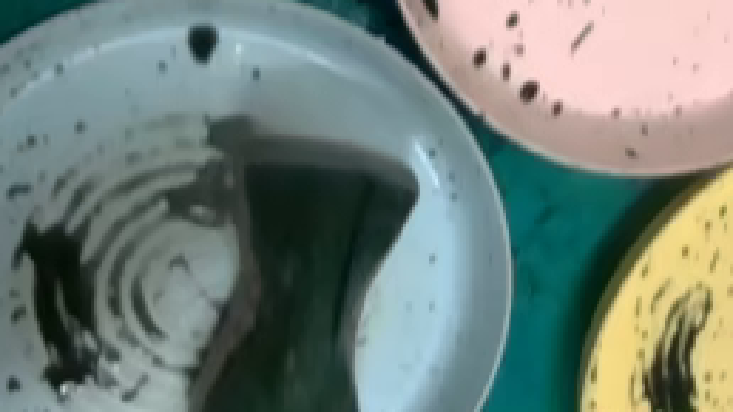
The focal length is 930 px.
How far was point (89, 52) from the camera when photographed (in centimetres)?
25.4

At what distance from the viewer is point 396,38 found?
0.28 m

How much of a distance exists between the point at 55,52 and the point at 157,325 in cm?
8.7

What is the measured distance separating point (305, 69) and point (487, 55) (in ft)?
0.18

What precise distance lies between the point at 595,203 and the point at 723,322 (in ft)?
0.23

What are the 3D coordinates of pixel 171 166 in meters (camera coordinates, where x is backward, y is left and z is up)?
(-0.269, 0.057, 0.012)

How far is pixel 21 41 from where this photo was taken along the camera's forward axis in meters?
0.23

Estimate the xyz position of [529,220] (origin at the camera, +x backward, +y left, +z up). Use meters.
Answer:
(-0.303, -0.053, -0.005)

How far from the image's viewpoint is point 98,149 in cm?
26.3

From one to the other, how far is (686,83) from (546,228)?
64mm

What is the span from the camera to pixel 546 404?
32.6cm

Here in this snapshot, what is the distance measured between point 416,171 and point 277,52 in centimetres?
5.8

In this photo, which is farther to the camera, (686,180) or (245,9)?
(686,180)

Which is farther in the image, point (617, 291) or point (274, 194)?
point (617, 291)

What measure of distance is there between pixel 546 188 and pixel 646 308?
5.9cm

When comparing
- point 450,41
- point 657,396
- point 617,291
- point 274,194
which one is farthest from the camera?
point 657,396

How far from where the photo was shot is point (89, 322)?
27.7cm

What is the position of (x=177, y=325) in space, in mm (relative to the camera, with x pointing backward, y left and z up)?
(-283, 58, -36)

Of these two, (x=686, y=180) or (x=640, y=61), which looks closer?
(x=640, y=61)

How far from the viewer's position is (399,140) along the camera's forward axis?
0.920 feet

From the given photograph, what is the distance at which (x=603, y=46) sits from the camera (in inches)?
11.26

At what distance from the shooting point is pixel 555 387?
12.78 inches

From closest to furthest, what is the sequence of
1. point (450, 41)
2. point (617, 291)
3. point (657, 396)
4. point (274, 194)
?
point (274, 194), point (450, 41), point (617, 291), point (657, 396)
